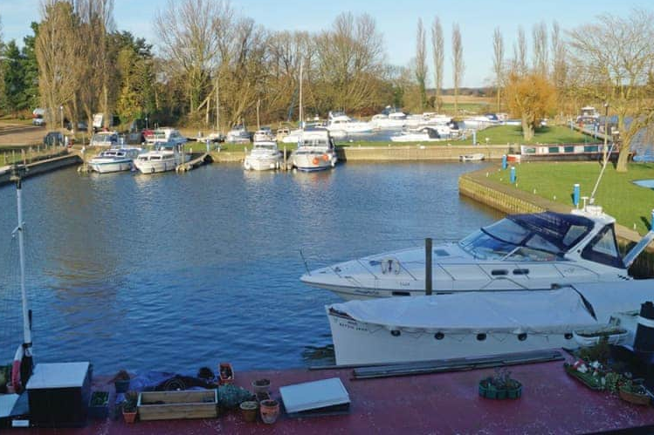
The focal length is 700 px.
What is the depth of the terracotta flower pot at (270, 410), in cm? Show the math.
Edges: (269, 398), (269, 424)
True size ≈ 36.5 cm
Size in the image = 424 − 398 = 26 px
Distance from the camera = focal length × true size ÷ size in the image = 700 × 36.5 ÷ 26 = 982.7 cm
